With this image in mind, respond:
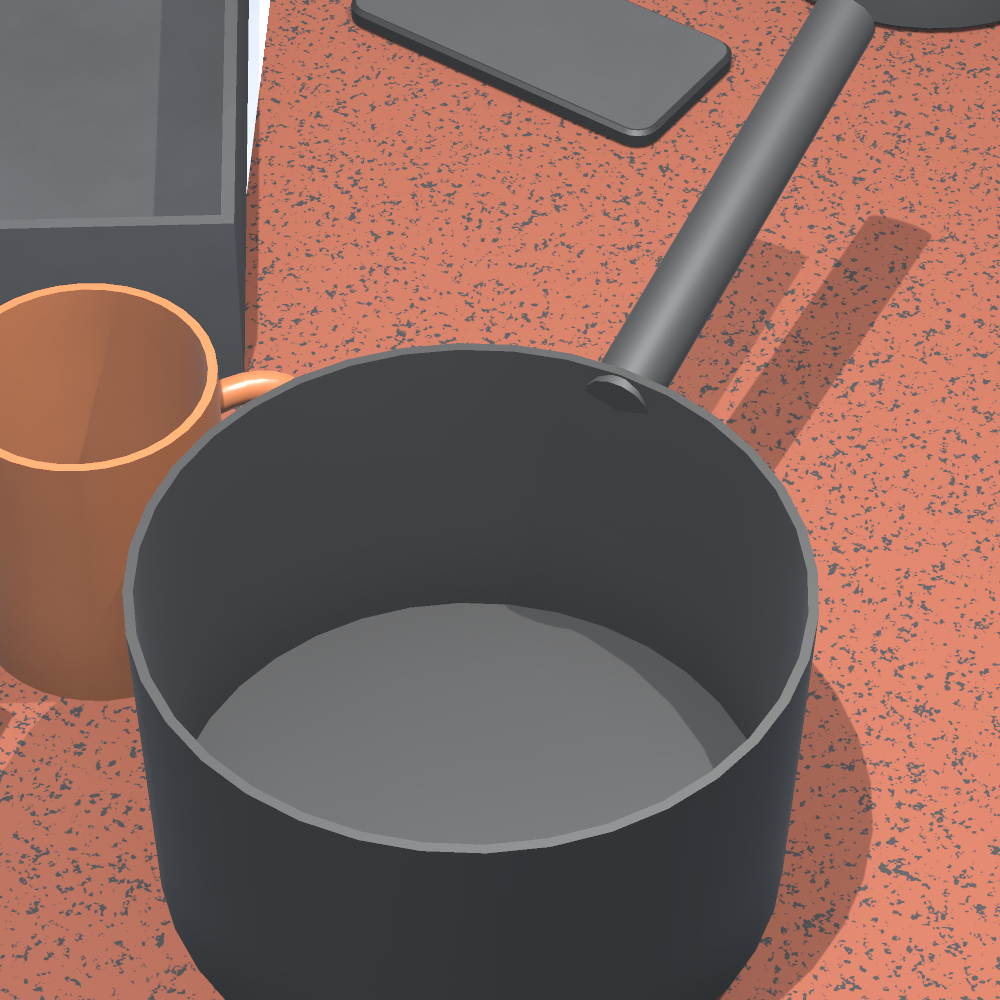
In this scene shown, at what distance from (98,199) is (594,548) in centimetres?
27.7

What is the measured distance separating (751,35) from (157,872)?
0.461m

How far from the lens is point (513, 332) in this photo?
4.158 ft

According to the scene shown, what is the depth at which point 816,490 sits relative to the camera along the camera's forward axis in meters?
1.213

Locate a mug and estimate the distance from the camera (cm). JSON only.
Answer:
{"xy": [85, 518], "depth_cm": 108.5}

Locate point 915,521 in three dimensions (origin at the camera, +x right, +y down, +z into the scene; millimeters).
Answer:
(140, 7, 1203)

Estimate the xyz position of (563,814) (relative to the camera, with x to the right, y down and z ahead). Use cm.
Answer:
(2.0, 9.8, 110.8)

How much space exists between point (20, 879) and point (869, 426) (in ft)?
1.115

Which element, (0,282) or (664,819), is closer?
(664,819)

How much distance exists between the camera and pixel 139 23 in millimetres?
1384

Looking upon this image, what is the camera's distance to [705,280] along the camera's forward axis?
1108 millimetres

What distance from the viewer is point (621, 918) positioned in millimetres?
993

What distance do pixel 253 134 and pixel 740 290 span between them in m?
0.199

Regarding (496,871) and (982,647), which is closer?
(496,871)

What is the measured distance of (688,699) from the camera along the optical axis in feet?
3.744

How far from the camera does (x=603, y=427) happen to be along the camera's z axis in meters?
1.103

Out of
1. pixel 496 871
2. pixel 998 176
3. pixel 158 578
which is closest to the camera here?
pixel 496 871

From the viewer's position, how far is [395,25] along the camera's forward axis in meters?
1.377
